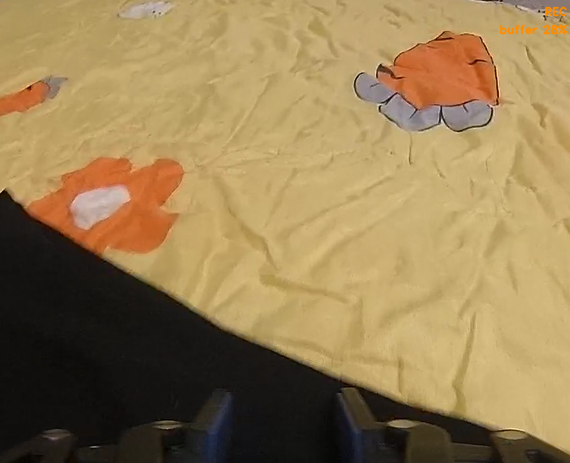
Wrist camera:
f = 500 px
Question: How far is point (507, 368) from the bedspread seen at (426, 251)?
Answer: A straight line from point (507, 368) to the bedspread seen at (426, 251) would be 6.7 centimetres long.

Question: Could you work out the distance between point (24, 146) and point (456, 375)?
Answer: The distance from point (24, 146) to point (456, 375) is 29.7 centimetres.

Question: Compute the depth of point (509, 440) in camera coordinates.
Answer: The distance between the lens and point (509, 440) is 8.3 centimetres.

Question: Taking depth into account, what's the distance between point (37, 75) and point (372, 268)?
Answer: The straight-line distance between point (37, 75) and point (372, 268) is 36.3 centimetres.

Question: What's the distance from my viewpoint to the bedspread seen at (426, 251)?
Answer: The distance from the camera to the bedspread seen at (426, 251) is 22.0 centimetres.

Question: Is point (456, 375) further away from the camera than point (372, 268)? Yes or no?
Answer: No

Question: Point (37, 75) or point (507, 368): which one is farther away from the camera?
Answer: Comparing point (37, 75) with point (507, 368), the object at greater depth is point (37, 75).

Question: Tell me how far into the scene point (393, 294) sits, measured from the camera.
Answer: From the viewpoint of this photo, point (393, 294) is 20.1 centimetres away.

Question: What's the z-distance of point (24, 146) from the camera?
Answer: From the lens, point (24, 146) is about 30.8 centimetres away.

